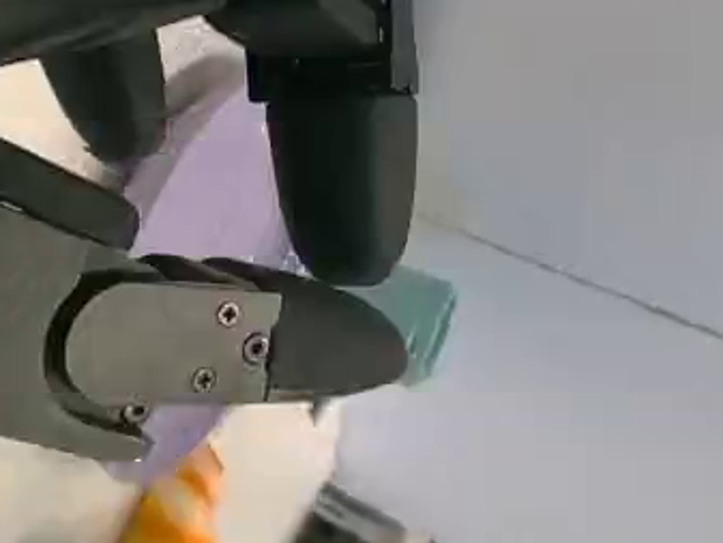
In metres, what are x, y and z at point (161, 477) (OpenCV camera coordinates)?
(-0.097, 0.100, 0.413)

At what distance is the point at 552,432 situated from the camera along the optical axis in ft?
2.391

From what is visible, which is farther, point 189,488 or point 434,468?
point 434,468

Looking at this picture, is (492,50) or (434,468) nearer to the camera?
(492,50)

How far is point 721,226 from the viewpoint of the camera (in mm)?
577

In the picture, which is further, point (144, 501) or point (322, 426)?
point (322, 426)

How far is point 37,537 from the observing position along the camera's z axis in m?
0.387

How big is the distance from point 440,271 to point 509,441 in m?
0.168

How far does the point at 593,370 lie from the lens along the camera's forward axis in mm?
680

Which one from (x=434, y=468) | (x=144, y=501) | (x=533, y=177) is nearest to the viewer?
(x=144, y=501)

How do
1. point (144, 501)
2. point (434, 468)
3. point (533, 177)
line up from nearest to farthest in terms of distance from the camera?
point (144, 501), point (533, 177), point (434, 468)

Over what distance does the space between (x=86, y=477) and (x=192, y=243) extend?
138 mm

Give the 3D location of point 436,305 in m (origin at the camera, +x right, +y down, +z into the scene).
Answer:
(0.049, 0.022, 0.577)

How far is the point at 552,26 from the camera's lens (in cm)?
55.5

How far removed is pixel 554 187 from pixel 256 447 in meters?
0.282

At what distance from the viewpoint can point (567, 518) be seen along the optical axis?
2.525 feet

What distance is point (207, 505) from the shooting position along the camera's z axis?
469 millimetres

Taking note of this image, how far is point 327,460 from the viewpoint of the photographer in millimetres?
850

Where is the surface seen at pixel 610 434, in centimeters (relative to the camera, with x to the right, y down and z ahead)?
(19.6, 12.8, 70.3)

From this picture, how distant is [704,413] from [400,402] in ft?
0.845

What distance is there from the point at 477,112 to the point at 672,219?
151mm

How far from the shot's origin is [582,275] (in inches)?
25.33

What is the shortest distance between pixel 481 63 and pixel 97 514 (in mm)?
381
